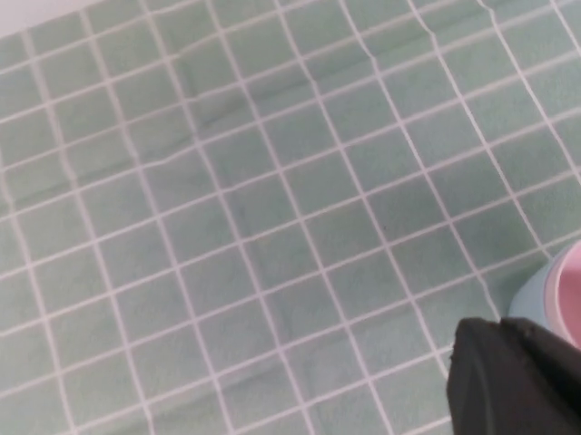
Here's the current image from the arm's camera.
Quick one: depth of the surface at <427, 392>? Estimated at 35.9 cm.
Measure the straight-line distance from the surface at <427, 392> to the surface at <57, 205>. Roughly 30.2 cm.
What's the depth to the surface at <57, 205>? Approximately 42.6 cm.
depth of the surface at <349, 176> Around 41.7 cm.
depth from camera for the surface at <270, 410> Its depth is about 36.4 cm.
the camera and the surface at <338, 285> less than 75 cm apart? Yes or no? Yes.
